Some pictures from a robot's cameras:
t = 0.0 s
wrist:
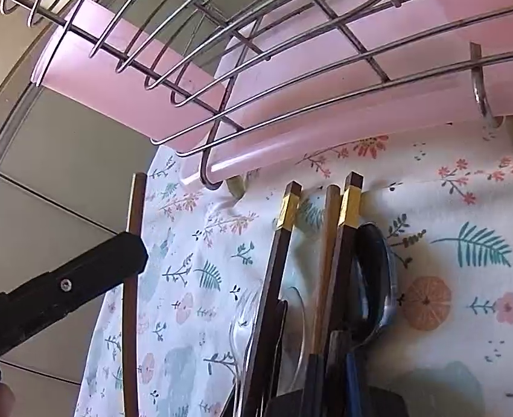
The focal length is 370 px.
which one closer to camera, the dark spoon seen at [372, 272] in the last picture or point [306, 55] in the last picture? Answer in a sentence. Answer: The dark spoon seen at [372, 272] in the last picture sits closer.
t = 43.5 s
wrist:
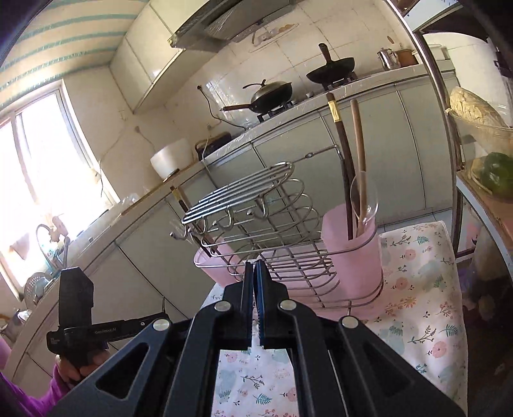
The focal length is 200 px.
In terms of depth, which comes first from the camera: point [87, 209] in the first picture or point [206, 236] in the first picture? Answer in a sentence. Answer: Pretty sure it's point [206, 236] in the first picture.
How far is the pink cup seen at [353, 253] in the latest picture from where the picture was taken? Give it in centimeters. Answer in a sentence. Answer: The depth is 16.7 cm.
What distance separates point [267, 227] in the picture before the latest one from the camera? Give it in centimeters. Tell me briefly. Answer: Depth: 21.2 cm.
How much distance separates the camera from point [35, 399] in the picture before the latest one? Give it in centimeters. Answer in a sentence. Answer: It's roughly 64.7 cm from the lens.
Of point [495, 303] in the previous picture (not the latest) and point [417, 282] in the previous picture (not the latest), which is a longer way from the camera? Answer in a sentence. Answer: Point [417, 282] in the previous picture (not the latest) is deeper.
